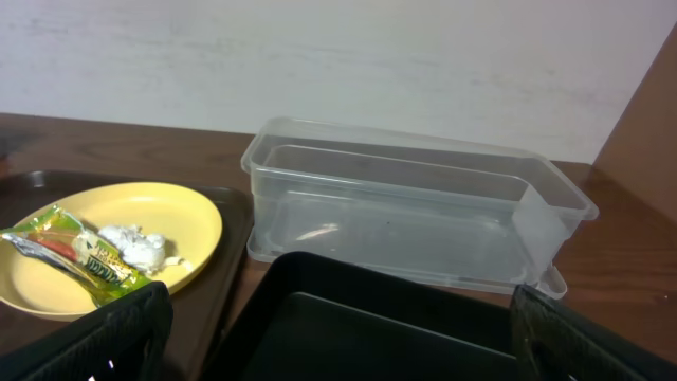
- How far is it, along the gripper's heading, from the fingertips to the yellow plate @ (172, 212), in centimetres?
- 26.2 cm.
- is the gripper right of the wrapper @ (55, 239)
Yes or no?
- Yes.
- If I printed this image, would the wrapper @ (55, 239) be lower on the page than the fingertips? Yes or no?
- No.
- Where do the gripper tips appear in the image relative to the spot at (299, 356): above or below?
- Above.
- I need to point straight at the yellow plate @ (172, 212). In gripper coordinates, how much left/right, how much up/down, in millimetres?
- Left 183 mm, down 110 mm.
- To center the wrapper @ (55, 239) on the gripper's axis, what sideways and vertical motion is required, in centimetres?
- Left 25.0 cm, down 9.5 cm.
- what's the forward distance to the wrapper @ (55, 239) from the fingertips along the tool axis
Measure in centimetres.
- 18.2 cm.
